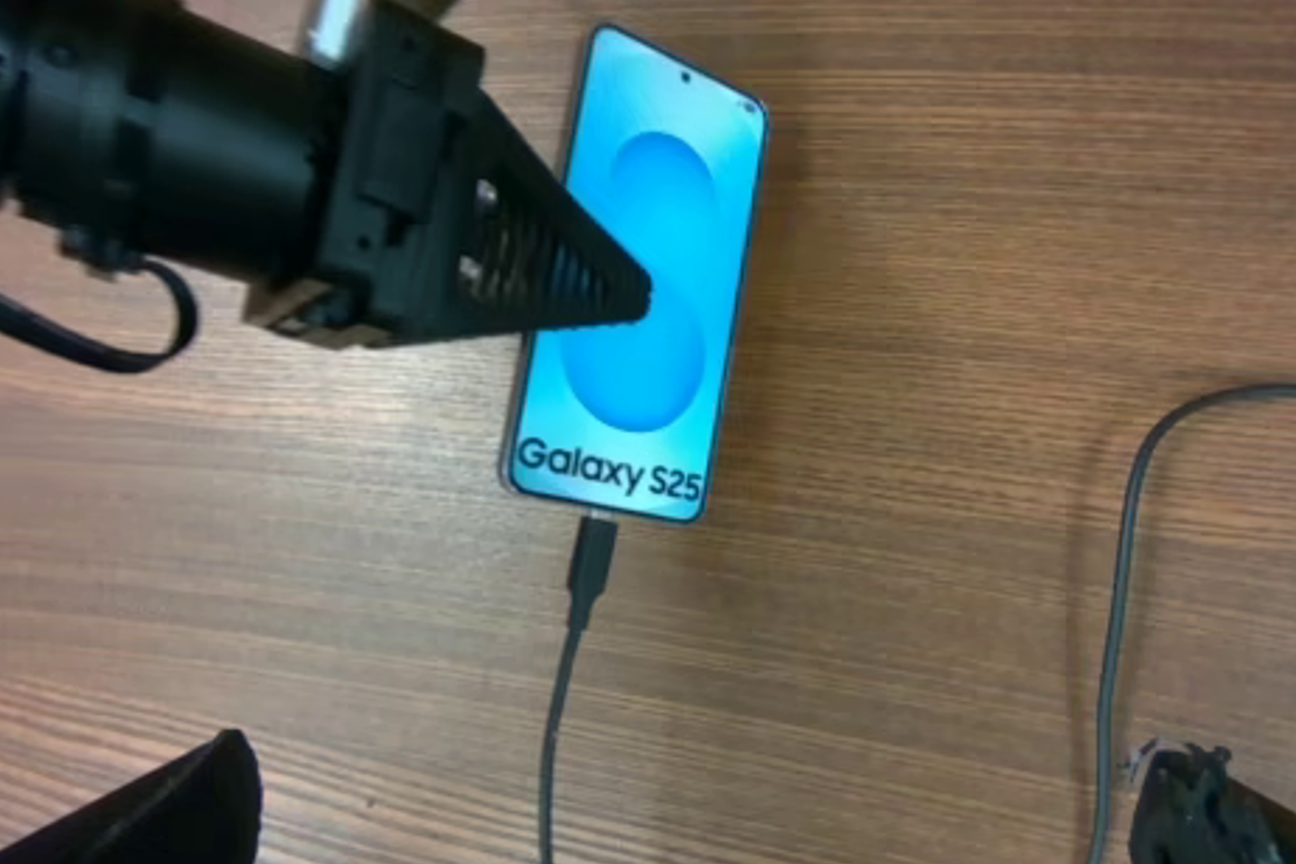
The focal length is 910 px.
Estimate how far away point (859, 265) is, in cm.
32.1
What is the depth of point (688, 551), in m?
0.33
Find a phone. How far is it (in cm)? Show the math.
Pixel: (624, 385)
Edges: (599, 505), (687, 65)
Apparent size = sqrt((687 - 599)^2 + (505 - 65)^2) = 449 px
Real size ≈ 14.4 cm
Depth = focal length * real size / apparent size = 910 * 14.4 / 449 = 29.2 cm
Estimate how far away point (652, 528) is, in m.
0.33
